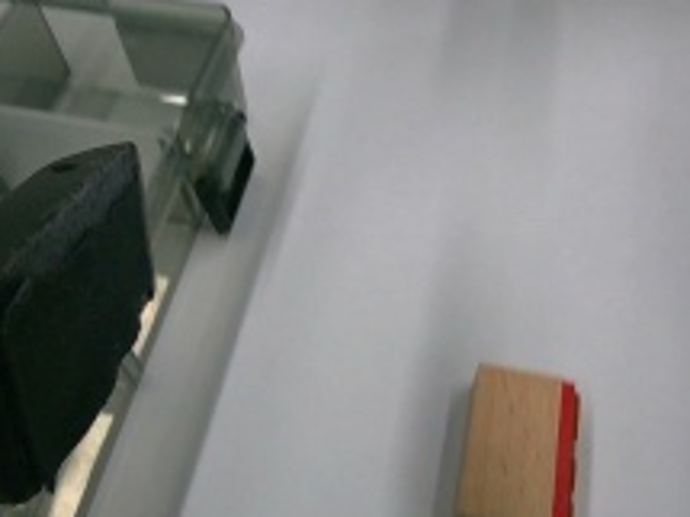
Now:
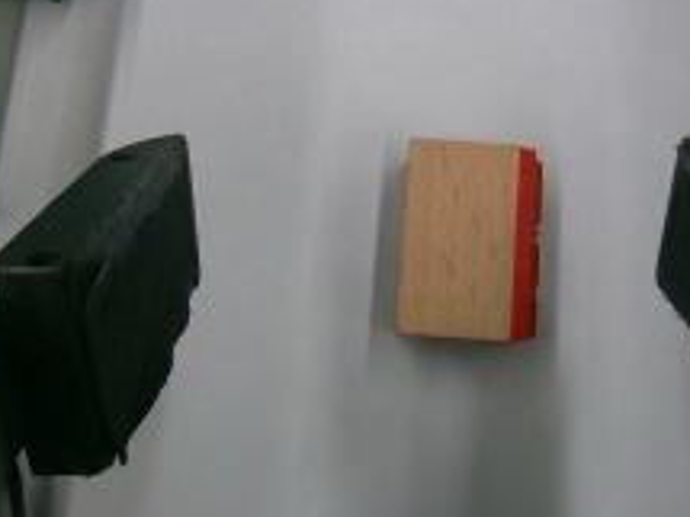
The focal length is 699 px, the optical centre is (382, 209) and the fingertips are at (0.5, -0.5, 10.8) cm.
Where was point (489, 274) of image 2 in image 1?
[535, 476]
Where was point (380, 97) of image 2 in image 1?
[453, 334]
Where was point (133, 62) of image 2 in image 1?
[268, 285]
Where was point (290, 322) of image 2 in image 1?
[364, 506]
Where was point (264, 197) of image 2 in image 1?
[354, 401]
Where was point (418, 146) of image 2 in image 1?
[484, 368]
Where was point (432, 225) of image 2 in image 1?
[491, 432]
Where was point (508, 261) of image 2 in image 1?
[551, 468]
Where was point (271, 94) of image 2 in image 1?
[368, 322]
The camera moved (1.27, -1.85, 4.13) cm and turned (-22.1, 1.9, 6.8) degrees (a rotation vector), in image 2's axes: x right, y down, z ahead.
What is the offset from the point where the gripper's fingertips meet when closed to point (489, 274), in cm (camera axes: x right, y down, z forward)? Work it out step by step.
In image 1: (535, 476)
Lens distortion: small
Without the rotation = (535, 476) rotated by (22.1, -1.9, -6.8) degrees = (515, 177)
Shift in y = 177 − 274 = -97 px
Pixels from centre = 177 − 209 = -32 px
Depth = (focal length × move down − pixels from centre × move ahead) / shift = (699 × (-1.85) − (-32) × 4.13) / (-97) = (-1293.15 − (-132.16)) / (-97) = -1160.99 / (-97) = 12.0 cm
Right of the camera = (x − centre x) × depth / focal length = (489 − 382) × 12.0 / 699 = 1.8 cm
Down from the camera = (y − centre y) × depth / focal length = (274 − 209) × 12.0 / 699 = 1.1 cm
From the fingertips = (right, down, depth) − fingertips = (1.8, 1.1, 12.0) − (0.5, -0.5, 10.8) = (1.3, 1.6, 1.2) cm
Between the fingers? no
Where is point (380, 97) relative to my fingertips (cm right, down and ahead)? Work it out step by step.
In image 1: (453, 334)
Lens distortion: small
Without the rotation = (453, 334) rotated by (22.1, -1.9, -6.8) degrees = (428, 54)
Shift in x = 428 − 380 = 48 px
Pixels from centre = 428 − 382 = 46 px
Depth = (focal length × move right − pixels from centre × move ahead) / shift = (699 × 1.27 − 46 × 4.13) / 48 = (887.73 − 189.98) / 48 = 697.75 / 48 = 14.5 cm
Right of the camera = (x − centre x) × depth / focal length = (380 − 382) × 14.5 / 699 = 0.0 cm
Down from the camera = (y − centre y) × depth / focal length = (97 − 209) × 14.5 / 699 = -2.3 cm
From the fingertips = (right, down, depth) − fingertips = (0.0, -2.3, 14.5) − (0.5, -0.5, 10.8) = (-0.5, -1.8, 3.7) cm
Between the fingers? no
